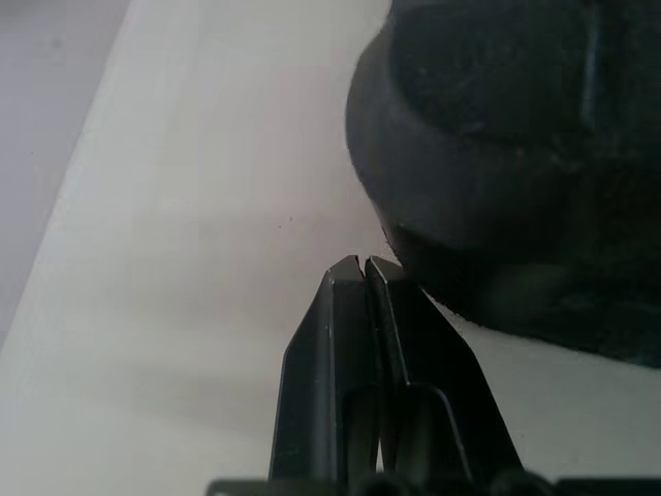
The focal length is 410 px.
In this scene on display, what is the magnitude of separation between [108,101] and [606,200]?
0.200 metres

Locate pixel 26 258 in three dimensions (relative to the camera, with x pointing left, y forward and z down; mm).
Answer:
(132, 174, 4)

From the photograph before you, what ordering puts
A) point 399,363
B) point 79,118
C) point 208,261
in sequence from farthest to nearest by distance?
point 79,118
point 208,261
point 399,363

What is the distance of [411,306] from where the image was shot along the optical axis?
72 millimetres

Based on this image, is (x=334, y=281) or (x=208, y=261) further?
(x=208, y=261)

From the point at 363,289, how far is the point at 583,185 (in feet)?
0.153

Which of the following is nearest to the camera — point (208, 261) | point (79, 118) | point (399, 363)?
point (399, 363)

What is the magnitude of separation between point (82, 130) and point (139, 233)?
8.6cm

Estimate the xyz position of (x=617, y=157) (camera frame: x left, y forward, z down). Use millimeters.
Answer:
(-53, 75, -17)

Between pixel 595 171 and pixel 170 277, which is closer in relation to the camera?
pixel 595 171

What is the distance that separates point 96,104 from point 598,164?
0.206 m

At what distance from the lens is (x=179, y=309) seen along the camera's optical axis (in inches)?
4.73

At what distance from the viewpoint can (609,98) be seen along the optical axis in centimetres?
7.6

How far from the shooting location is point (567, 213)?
3.10 inches

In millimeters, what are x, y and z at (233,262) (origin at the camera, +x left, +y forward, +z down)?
(27, 116, 4)

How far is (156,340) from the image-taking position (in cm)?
12.1

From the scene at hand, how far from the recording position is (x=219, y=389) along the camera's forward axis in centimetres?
10.3

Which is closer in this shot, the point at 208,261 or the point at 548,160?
the point at 548,160

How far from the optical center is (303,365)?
63 mm

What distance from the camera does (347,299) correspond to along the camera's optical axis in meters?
0.072

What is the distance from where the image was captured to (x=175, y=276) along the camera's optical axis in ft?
0.411

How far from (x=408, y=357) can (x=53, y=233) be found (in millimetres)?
171

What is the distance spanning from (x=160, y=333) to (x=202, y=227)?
1.34 inches
